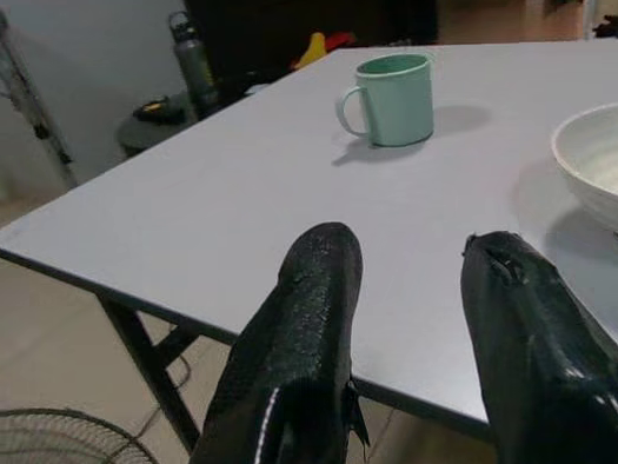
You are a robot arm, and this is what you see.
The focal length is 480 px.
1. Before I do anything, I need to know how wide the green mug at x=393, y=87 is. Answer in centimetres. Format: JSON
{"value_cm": 9.8}
